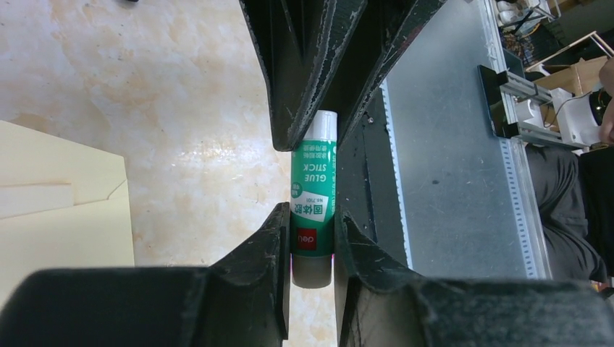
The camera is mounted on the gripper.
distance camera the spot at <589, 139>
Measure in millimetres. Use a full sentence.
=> The camera sees the spot at <589, 139> at a depth of 803 millimetres.
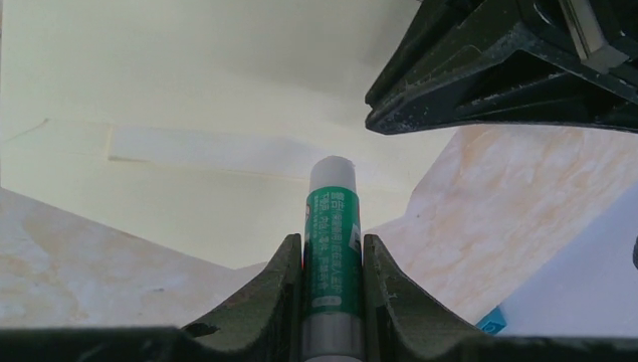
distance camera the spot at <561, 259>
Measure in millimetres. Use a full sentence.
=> The camera sees the spot at <561, 259> at a depth of 479 millimetres.
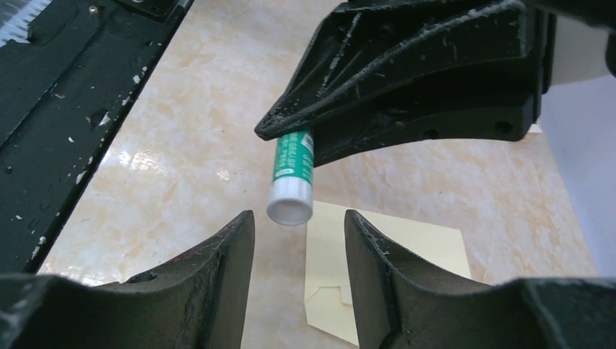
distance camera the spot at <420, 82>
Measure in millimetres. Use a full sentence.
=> The camera sees the spot at <420, 82> at a depth of 164 millimetres.
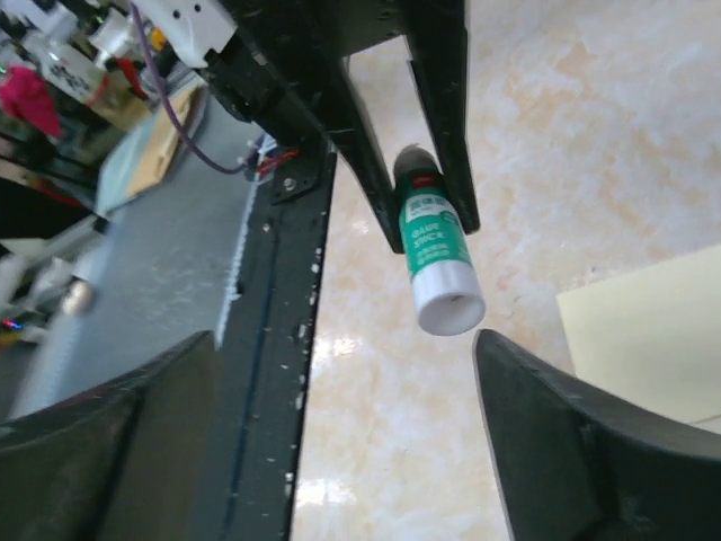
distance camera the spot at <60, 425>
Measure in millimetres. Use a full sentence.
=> The camera sees the spot at <60, 425> at a depth of 77 millimetres.
